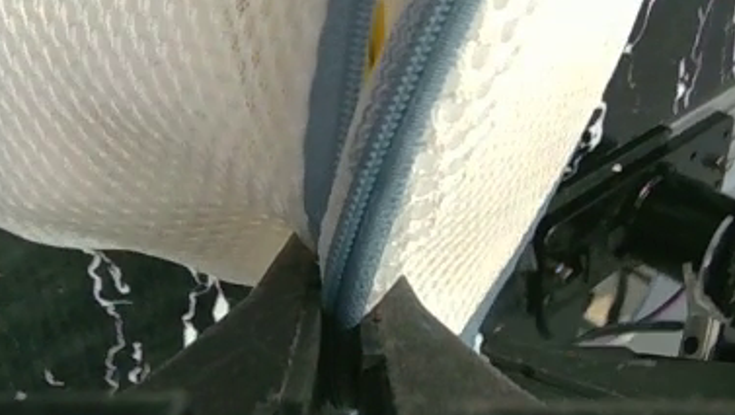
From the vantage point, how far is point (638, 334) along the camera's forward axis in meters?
0.567

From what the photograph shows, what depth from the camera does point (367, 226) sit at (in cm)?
10.9

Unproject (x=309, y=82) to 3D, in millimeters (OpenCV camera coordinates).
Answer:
(-9, -20, 136)

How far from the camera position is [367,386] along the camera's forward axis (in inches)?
3.21

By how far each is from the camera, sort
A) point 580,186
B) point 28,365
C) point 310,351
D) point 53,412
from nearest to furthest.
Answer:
1. point 53,412
2. point 310,351
3. point 28,365
4. point 580,186

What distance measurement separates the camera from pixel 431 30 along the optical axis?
0.100 m

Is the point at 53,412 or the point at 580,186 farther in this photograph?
the point at 580,186

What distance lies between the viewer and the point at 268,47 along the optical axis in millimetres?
139

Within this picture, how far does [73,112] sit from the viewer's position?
0.162 metres

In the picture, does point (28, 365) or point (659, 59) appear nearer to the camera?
point (28, 365)

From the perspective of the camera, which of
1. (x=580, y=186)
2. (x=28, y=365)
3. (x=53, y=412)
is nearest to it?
(x=53, y=412)

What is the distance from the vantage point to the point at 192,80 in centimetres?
14.8

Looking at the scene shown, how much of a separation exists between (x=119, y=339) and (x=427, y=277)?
21.1cm

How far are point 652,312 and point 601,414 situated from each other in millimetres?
585

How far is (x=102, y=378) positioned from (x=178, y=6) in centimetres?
20.9

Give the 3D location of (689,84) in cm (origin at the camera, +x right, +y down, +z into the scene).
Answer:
(20.3, -7.8, 53.0)

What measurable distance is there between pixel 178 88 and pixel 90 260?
16.0 cm

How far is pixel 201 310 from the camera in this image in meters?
0.336

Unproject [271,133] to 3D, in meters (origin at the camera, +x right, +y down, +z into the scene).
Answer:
(-0.016, -0.013, 0.144)

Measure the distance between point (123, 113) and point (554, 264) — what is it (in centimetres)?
37.3

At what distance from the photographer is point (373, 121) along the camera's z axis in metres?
0.106

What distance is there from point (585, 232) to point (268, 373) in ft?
1.447
